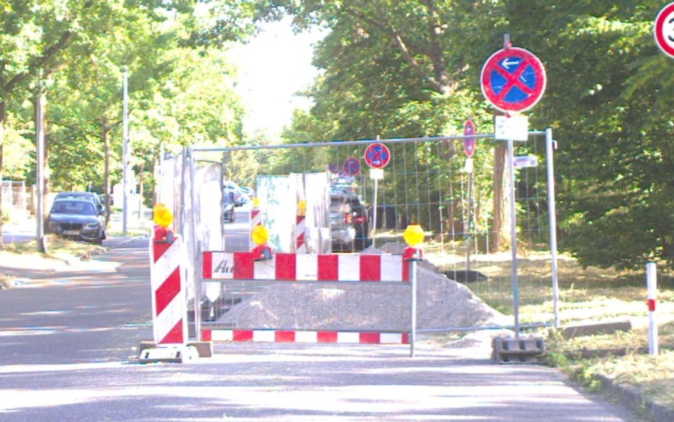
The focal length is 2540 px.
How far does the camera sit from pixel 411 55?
76869 mm

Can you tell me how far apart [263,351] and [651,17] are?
851cm

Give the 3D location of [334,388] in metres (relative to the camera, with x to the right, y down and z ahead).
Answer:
(-0.02, 1.39, 19.95)

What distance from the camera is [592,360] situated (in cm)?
2313

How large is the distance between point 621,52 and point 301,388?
1591 centimetres

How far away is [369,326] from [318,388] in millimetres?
8997

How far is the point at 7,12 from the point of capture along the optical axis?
50458 millimetres

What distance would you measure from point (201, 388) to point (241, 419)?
2591mm

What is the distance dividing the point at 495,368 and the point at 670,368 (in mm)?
3206

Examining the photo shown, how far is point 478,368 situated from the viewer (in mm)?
22788

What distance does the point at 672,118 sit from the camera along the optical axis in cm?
3603

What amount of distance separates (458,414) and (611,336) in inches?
251

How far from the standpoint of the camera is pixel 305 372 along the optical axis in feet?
72.6

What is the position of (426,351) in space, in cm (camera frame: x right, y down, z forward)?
(89, 138, 2504)

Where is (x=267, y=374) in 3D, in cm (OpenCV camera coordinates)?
(-60, 139, 2168)

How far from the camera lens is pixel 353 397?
62.5 feet

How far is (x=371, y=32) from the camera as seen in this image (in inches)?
2873

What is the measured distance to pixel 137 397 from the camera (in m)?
19.2
